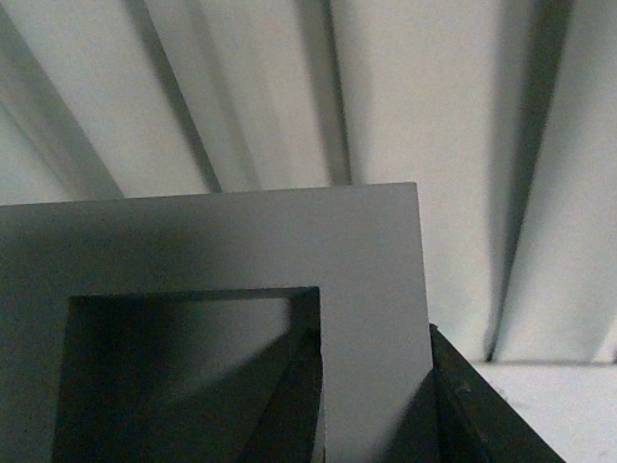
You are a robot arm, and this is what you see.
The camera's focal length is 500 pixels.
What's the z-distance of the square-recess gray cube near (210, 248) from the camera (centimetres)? 9.4 centimetres
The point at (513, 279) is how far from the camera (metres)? 0.367 metres
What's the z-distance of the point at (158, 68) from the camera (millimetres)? 264 millimetres
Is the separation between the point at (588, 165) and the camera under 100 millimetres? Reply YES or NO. NO
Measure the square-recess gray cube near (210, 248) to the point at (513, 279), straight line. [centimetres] 32.3 centimetres
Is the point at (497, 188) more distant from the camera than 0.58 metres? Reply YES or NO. NO
